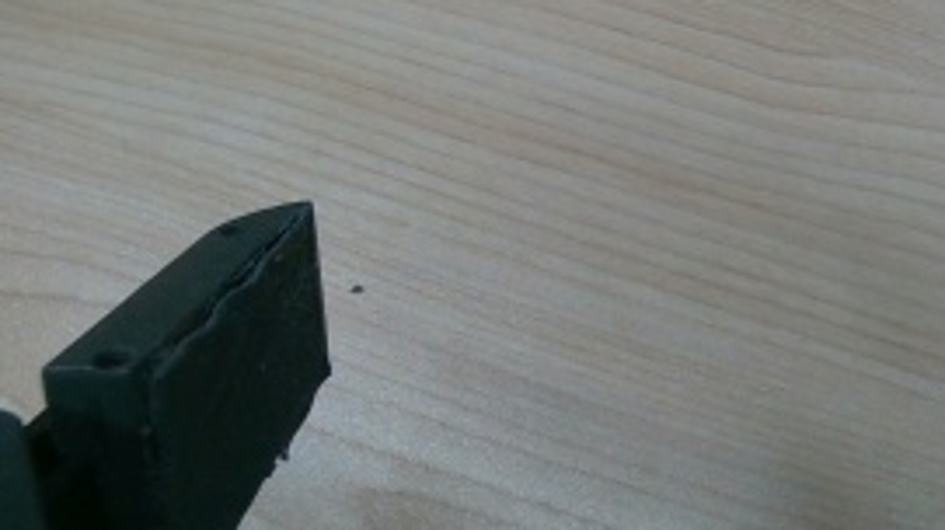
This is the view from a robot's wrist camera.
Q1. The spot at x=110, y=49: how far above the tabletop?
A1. Its height is 0.0 in.

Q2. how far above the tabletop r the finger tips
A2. The drop is 1.2 in.

